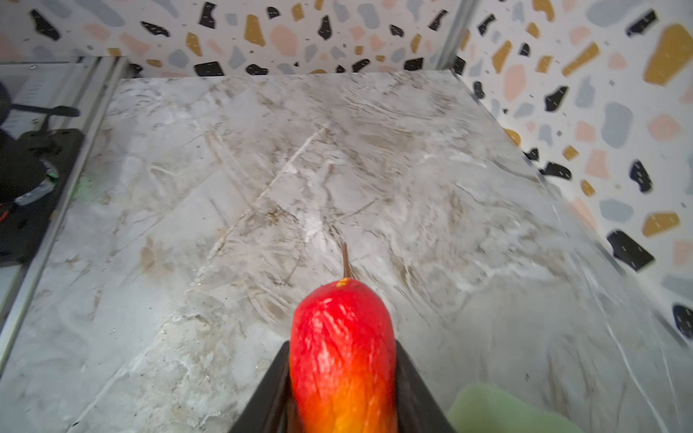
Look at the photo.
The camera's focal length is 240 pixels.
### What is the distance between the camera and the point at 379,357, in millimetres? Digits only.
67

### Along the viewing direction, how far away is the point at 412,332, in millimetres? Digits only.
268

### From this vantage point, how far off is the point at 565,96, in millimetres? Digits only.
411

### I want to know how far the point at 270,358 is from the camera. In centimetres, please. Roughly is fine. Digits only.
24

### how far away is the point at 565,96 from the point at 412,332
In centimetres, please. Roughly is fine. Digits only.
45

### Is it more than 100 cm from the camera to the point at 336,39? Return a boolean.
False

